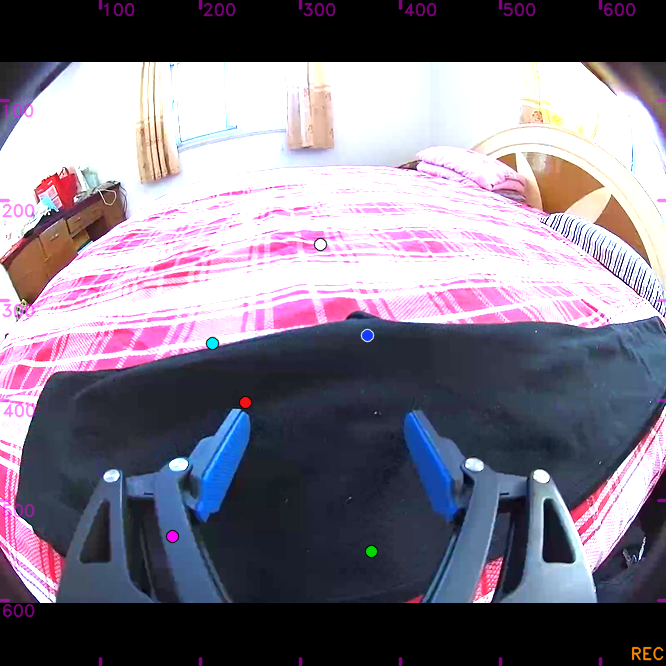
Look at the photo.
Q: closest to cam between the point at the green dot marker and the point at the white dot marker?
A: the point at the green dot marker
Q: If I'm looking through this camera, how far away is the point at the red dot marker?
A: about 0.129 metres
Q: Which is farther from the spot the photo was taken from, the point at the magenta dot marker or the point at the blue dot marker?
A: the point at the blue dot marker
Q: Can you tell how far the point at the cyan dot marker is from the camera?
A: about 0.174 metres
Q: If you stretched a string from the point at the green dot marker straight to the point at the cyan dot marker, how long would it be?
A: about 0.164 metres
